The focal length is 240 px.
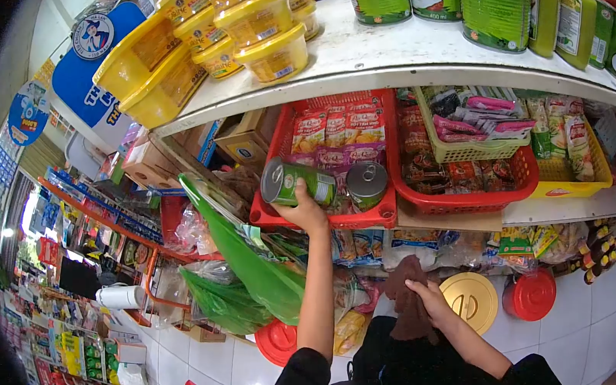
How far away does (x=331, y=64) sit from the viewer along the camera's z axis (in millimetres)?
197

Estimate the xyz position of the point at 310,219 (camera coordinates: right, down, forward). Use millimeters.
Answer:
(4, 44, 382)

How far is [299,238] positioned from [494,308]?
3.000 ft

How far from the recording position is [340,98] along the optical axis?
0.705m

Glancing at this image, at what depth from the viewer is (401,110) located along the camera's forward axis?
528mm

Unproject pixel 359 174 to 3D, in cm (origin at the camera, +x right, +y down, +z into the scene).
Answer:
(9.3, -3.2, 41.8)

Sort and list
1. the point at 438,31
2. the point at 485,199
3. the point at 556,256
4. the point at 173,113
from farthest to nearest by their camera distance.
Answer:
the point at 556,256, the point at 485,199, the point at 173,113, the point at 438,31

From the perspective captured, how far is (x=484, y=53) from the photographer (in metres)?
0.138

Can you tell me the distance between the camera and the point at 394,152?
1.416ft

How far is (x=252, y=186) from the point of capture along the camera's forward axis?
0.535 meters

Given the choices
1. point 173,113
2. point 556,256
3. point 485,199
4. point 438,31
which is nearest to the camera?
point 438,31

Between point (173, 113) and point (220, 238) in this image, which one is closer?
point (173, 113)

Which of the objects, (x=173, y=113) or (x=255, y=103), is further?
(x=173, y=113)

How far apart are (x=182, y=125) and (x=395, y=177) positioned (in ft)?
1.166

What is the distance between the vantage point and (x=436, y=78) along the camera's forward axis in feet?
0.530

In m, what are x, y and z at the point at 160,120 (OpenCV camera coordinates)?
(-0.201, -0.094, 0.263)

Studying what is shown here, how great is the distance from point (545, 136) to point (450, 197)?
1.131 feet

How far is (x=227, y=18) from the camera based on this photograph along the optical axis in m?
0.151

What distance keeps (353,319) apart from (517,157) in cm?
98.4

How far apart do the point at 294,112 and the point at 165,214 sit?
72.5 centimetres

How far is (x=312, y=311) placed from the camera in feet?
1.163

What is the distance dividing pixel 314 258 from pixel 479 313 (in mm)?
883
